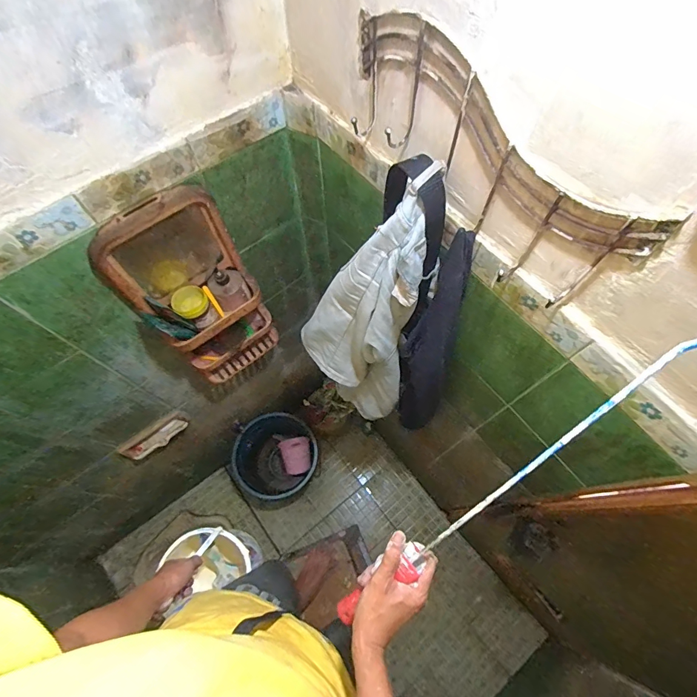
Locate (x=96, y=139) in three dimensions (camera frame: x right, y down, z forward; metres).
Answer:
(-0.383, -0.316, 0.606)

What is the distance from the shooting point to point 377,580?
1.475ft

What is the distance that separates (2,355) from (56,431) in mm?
355

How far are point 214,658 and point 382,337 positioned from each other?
50.7 cm

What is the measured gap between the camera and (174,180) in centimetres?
72.2

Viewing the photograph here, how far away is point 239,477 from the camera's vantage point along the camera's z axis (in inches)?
77.76

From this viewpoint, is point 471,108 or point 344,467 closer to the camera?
point 471,108

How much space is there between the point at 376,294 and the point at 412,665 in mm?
1912

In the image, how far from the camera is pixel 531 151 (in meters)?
0.43

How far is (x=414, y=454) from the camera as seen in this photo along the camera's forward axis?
6.618 ft

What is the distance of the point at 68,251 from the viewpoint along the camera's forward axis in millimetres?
697

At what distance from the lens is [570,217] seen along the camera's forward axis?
441 millimetres

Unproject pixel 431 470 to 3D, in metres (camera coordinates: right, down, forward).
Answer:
(0.411, 0.603, 1.986)

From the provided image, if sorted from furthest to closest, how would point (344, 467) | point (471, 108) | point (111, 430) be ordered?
1. point (344, 467)
2. point (111, 430)
3. point (471, 108)

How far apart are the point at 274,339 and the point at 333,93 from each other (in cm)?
69.5

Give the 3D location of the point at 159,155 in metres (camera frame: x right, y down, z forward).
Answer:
(-0.319, -0.326, 0.676)

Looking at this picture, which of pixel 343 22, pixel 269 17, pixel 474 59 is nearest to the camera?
pixel 474 59

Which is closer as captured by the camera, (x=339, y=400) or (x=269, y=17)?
(x=269, y=17)

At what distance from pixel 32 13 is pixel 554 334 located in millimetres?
773

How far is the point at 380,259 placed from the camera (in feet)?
1.99

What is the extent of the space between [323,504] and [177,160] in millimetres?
1800

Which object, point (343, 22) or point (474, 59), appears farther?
point (343, 22)

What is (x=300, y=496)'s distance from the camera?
81.07 inches
